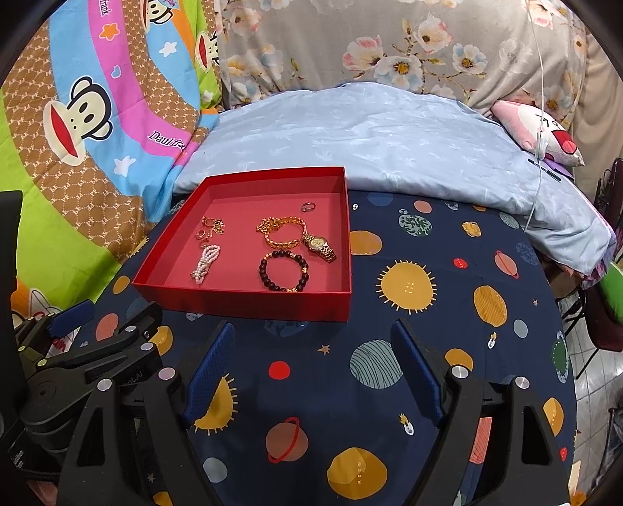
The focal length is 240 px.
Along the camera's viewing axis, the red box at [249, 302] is 21.2 centimetres out.
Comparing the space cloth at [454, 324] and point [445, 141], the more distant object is point [445, 141].
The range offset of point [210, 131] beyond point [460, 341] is 41.8 centimetres.
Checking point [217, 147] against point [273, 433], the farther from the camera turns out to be point [217, 147].
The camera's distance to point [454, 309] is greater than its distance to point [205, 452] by 8.1 centimetres.
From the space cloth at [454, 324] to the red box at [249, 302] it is 20.6 centimetres.
